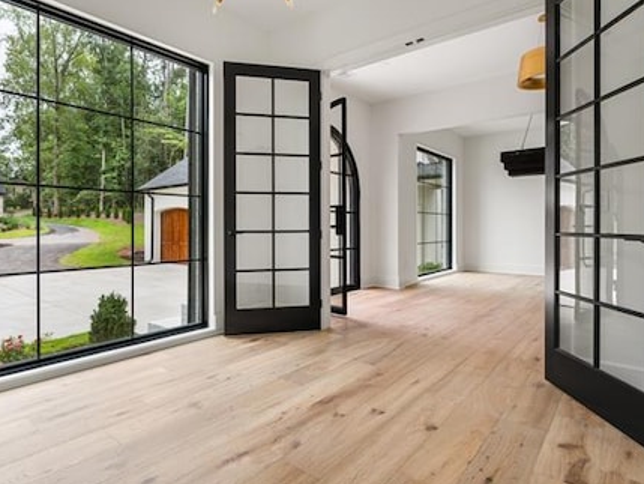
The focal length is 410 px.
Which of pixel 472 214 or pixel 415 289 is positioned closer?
pixel 415 289

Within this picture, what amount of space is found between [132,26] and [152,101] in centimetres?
54

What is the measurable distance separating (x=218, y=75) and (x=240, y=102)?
0.30 meters

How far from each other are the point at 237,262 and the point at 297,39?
7.17ft

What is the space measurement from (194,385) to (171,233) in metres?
1.45

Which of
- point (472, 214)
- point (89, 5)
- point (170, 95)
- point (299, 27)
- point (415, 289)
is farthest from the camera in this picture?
point (472, 214)

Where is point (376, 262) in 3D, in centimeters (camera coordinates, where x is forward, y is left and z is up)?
(660, -81, -31)

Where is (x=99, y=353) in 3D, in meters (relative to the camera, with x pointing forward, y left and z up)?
(2.65, 1.54, -0.77)

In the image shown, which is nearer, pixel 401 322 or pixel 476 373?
pixel 476 373

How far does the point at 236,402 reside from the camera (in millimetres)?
2151

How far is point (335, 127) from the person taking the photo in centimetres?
565

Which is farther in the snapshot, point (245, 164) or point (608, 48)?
point (245, 164)

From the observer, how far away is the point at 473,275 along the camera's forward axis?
8.29m

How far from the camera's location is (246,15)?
3.68 m

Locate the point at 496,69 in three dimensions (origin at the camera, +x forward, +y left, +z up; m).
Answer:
(5.69, -2.26, 2.29)

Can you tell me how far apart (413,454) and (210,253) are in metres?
2.33

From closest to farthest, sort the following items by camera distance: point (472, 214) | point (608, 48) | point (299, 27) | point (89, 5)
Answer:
1. point (608, 48)
2. point (89, 5)
3. point (299, 27)
4. point (472, 214)

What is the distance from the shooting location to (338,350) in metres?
3.15

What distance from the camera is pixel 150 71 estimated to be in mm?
3075

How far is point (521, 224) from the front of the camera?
8.52 metres

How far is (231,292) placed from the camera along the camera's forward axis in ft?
11.5

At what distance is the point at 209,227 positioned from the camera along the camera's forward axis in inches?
137

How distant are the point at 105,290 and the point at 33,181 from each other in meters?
0.93
